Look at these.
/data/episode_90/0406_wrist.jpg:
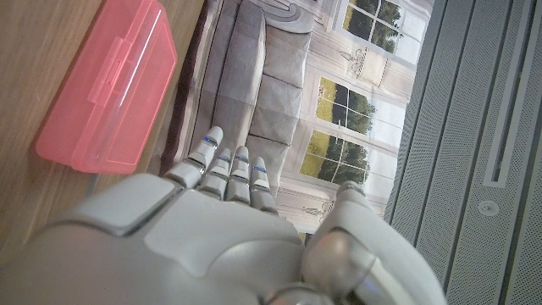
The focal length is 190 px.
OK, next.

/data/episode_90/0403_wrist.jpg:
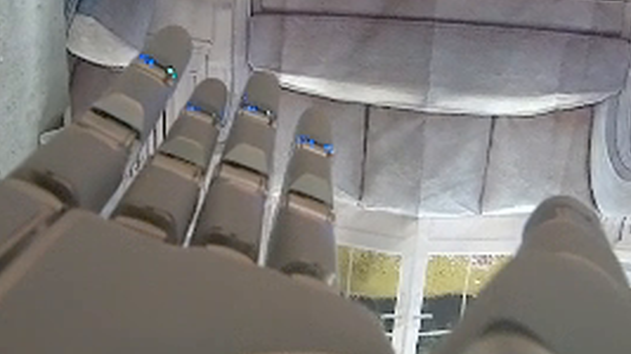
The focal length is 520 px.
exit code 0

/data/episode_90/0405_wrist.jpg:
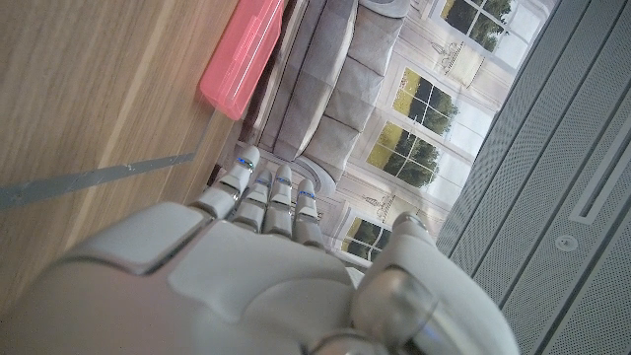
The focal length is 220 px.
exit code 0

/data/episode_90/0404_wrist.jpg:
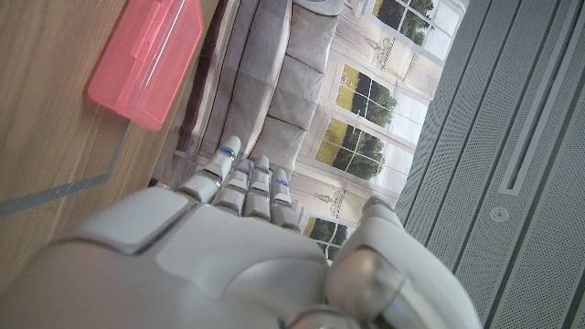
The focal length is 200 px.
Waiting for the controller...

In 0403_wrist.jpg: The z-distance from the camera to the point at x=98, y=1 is 70.0 centimeters.
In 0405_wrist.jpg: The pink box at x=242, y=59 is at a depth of 34.8 centimeters.
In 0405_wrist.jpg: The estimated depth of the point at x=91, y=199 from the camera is 22.4 centimeters.
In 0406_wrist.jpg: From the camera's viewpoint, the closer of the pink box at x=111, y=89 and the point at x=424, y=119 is the pink box at x=111, y=89.
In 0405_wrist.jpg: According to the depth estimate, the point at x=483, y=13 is 79.3 centimeters from the camera.
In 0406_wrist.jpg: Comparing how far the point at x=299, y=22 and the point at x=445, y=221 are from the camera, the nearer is the point at x=299, y=22.
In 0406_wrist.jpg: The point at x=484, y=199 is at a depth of 102.4 centimeters.
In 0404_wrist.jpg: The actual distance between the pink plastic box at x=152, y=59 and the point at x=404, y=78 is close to 87.9 centimeters.
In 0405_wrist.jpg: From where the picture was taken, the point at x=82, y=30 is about 14.6 centimeters away.
